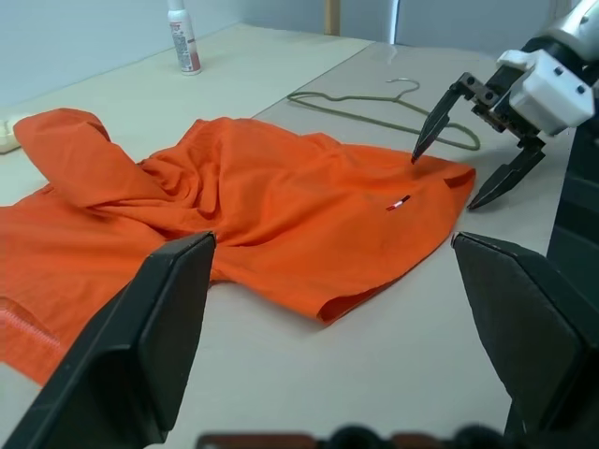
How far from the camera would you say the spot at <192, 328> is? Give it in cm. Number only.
8.3

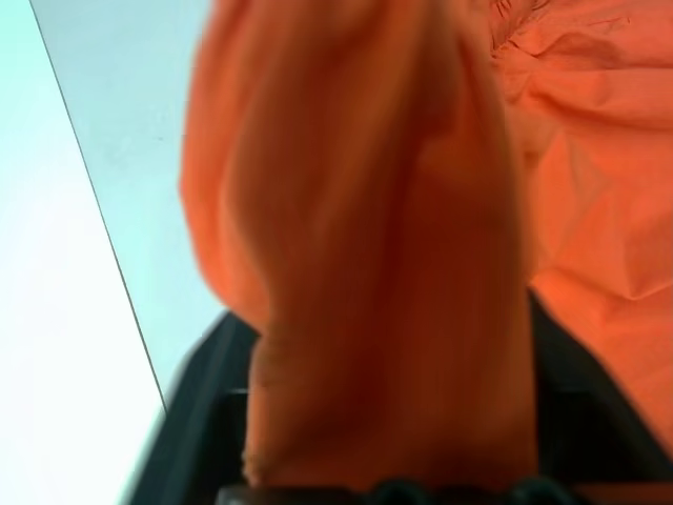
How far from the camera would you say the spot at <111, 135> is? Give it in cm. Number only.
35.0

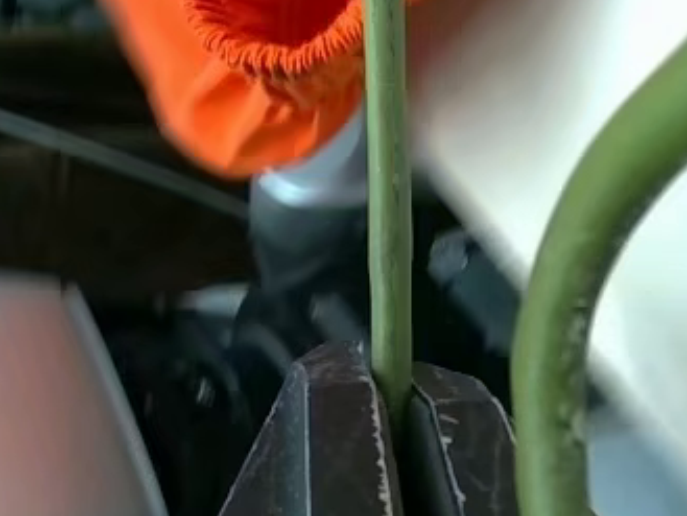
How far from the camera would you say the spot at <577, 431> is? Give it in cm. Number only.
5.6

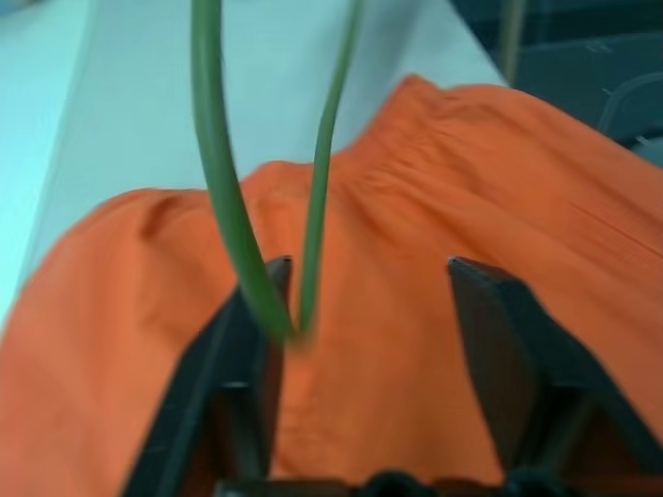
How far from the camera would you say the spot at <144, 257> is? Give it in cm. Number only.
23.6

